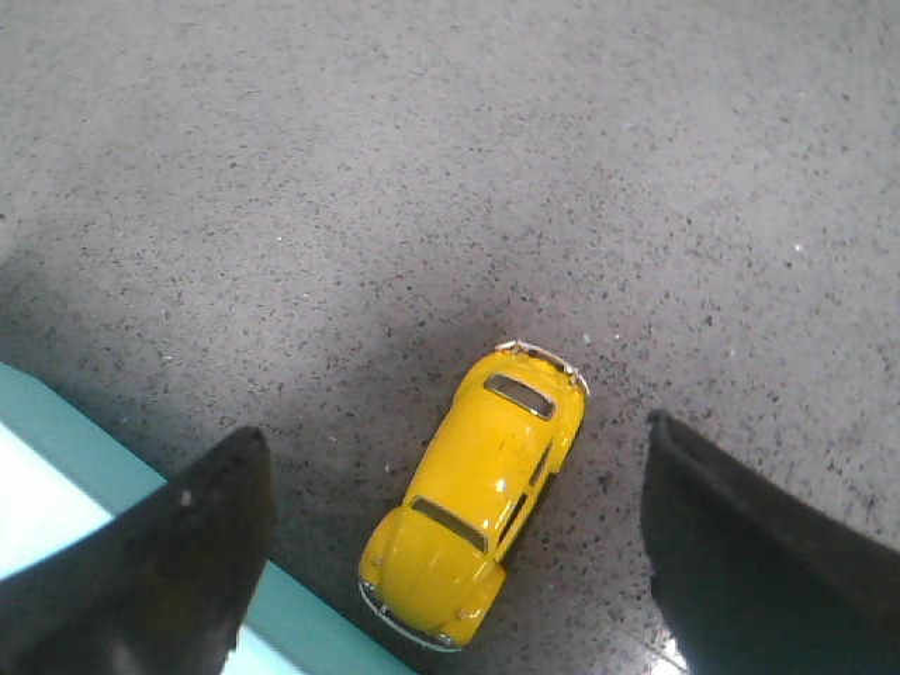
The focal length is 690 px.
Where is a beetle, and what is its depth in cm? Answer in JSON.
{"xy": [478, 492], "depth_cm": 22.8}
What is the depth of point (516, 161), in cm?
31.0
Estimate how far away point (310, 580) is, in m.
0.262
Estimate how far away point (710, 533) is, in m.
0.095
